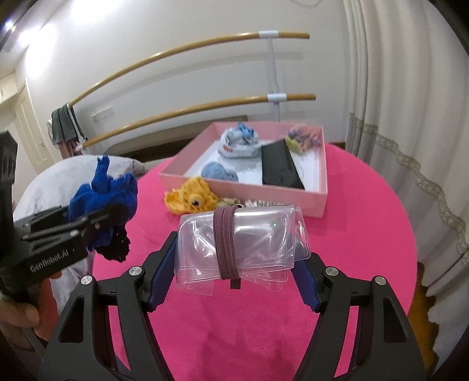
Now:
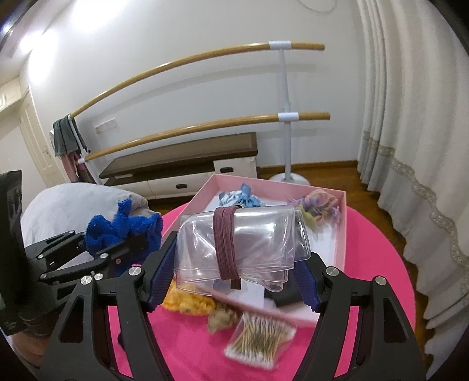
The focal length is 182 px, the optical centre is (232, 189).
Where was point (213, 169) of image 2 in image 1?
hidden
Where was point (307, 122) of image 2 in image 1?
[294, 102]
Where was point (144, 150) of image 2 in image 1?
[139, 136]
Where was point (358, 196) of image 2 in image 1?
hidden
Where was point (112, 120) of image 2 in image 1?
[109, 108]
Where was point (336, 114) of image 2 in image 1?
[321, 97]
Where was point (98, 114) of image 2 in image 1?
[95, 103]
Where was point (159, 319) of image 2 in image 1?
[165, 229]
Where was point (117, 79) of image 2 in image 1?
[114, 69]
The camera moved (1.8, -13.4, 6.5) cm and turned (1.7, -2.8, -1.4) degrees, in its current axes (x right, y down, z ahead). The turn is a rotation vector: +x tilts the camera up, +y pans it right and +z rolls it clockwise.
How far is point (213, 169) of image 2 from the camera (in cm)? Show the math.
In image 1: hidden, so can't triangulate
Depth ≈ 133.7 cm
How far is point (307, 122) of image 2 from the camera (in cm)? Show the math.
In image 1: (294, 102)
Lens distortion: too large to triangulate
Depth ≈ 132.8 cm
